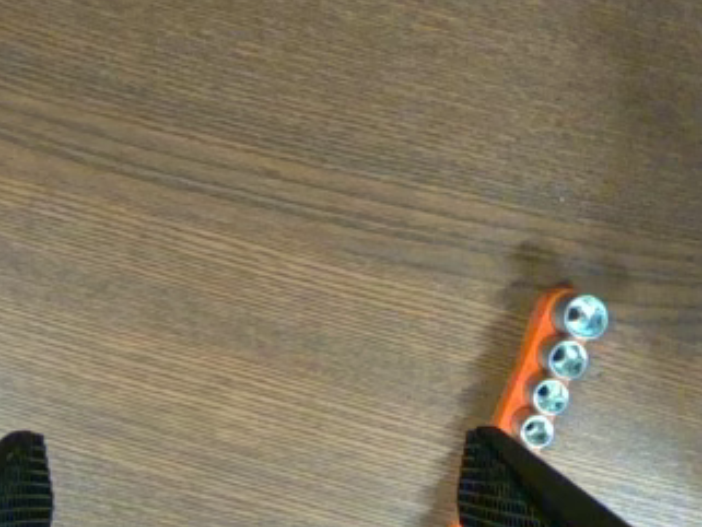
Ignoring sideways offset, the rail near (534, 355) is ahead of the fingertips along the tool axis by 0.141 m.
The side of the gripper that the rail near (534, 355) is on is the right.
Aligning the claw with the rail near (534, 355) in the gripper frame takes 0.101 m to the right and 0.088 m down.
